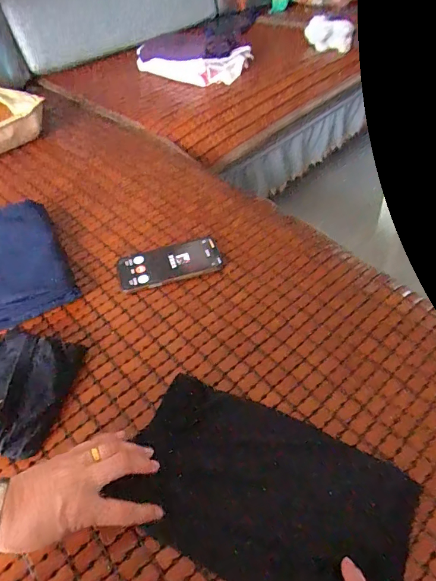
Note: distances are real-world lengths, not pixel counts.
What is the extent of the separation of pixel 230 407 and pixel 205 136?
74.9cm

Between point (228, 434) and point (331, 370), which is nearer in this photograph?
point (228, 434)

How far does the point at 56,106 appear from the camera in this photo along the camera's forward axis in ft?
3.895

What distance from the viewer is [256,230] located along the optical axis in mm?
700

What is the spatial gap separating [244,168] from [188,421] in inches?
32.74

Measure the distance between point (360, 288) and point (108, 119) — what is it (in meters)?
0.797

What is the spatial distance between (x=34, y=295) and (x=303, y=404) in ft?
1.307

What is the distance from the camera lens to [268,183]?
4.197 ft

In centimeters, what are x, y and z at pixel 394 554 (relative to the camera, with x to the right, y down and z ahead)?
(16.2, 24.1, 37.1)

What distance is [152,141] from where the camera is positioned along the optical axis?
966 millimetres

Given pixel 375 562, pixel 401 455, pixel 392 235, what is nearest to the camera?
pixel 375 562

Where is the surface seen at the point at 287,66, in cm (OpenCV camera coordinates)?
(20.5, -66.3, 119.8)

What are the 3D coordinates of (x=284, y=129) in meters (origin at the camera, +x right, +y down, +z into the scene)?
(0.190, -0.460, 1.161)

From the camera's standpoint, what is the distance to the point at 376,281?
2.001 feet

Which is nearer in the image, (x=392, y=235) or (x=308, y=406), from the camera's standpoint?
(x=308, y=406)

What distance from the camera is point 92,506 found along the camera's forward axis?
1.186ft

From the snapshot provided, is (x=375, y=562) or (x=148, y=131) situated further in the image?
(x=148, y=131)

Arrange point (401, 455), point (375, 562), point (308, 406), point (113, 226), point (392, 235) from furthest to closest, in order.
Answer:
point (392, 235) > point (113, 226) > point (308, 406) > point (401, 455) > point (375, 562)

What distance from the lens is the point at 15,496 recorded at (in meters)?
0.359

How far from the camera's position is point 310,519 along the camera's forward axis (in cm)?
39.4

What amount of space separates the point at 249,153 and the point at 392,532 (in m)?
0.947

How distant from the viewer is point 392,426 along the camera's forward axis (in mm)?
455

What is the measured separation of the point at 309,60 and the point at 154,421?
119.6cm
